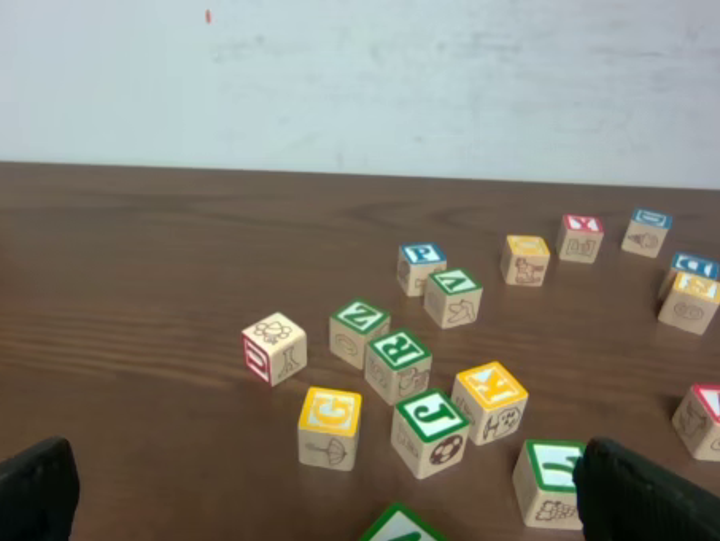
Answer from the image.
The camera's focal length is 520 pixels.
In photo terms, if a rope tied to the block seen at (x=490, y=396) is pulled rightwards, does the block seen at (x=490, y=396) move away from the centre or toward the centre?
away from the centre

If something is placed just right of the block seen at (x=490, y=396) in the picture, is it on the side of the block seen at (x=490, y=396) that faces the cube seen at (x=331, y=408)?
no

